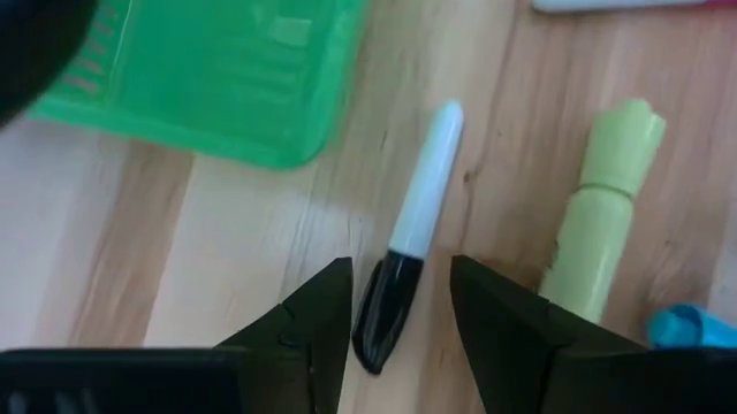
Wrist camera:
Q1. how far forward must the claw go to be level with the white-barrelled marker at pixel column 423, row 196
A1. Approximately 0.016 meters.

Q2. For the yellow-green marker at pixel column 599, row 207, give the up-or-down offset from the gripper's boresight in the wrist image.
A2. The yellow-green marker at pixel column 599, row 207 is 0.021 meters up.

Q3. How far left/right must the TCP travel to sit in line with the yellow-green marker at pixel column 599, row 207?
A3. It comes to 0.054 meters right.

Q4. What's the range from the camera to the yellow-green marker at pixel column 599, row 207?
A4. Depth: 0.104 meters.

Q5. From the jaws, how far left or right is the white-barrelled marker at pixel column 423, row 196?
A5. It's 0.006 meters right.

